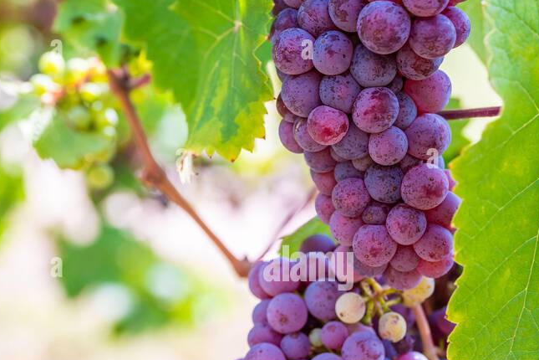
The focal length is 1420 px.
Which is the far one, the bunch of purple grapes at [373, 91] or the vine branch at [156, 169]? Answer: The vine branch is farther.
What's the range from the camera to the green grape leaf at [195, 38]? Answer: It's about 49.7 centimetres away.
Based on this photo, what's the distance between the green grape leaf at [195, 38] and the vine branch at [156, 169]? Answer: Around 6.6 centimetres, point to point.
